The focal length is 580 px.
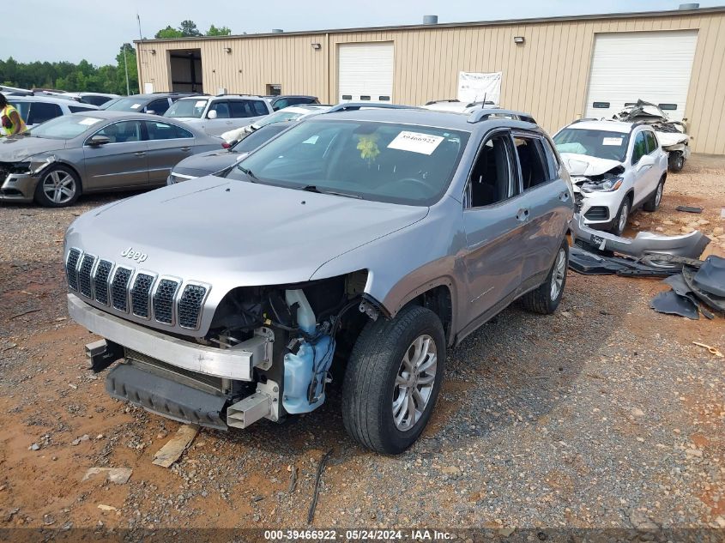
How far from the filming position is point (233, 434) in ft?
11.1

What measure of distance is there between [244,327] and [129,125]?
29.0ft

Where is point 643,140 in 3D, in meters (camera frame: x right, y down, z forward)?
(5.20, -2.43, 10.79)

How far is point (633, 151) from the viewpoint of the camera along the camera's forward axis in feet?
32.9

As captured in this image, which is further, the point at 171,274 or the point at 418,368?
the point at 418,368

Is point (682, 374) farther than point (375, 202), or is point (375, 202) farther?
point (682, 374)

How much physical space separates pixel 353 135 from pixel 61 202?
280 inches

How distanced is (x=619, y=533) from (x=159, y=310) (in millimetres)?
2462

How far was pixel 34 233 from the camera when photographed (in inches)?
304

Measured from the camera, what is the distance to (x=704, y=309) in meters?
6.19

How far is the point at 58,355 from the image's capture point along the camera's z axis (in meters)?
4.25

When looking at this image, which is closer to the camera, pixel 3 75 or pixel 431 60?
pixel 431 60

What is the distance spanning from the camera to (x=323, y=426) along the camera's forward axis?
3.54 metres

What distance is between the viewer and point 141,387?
2994 mm

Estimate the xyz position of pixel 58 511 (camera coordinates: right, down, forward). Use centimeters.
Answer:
(-143, 113, 274)

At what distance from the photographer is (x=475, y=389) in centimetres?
416

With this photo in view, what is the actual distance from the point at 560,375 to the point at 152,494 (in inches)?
121

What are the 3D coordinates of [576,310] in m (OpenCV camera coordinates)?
(2.24, 0.41, 6.11)

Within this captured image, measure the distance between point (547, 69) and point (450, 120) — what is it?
20222 millimetres

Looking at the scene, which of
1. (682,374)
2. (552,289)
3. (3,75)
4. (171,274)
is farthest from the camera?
(3,75)

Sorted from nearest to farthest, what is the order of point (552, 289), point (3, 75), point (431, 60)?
1. point (552, 289)
2. point (431, 60)
3. point (3, 75)

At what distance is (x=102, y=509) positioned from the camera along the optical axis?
109 inches

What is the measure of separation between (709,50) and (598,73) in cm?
354
